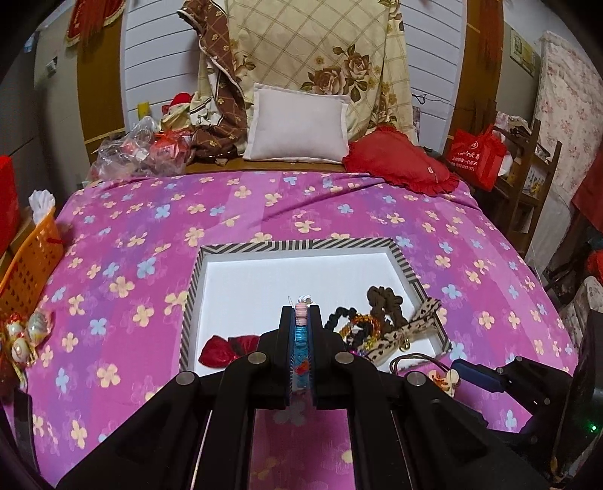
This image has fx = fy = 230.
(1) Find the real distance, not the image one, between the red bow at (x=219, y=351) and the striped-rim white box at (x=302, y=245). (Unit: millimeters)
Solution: 202mm or so.
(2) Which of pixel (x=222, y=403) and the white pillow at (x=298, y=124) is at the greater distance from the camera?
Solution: The white pillow at (x=298, y=124) lies farther out.
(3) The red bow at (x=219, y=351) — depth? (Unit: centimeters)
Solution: Around 24.0cm.
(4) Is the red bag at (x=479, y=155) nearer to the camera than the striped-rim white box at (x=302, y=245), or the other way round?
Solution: The striped-rim white box, it seems.
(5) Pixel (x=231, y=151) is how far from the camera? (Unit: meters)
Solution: 0.769m from the camera.
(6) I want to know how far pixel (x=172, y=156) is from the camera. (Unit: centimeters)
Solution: The camera is 67.9cm from pixel (x=172, y=156).
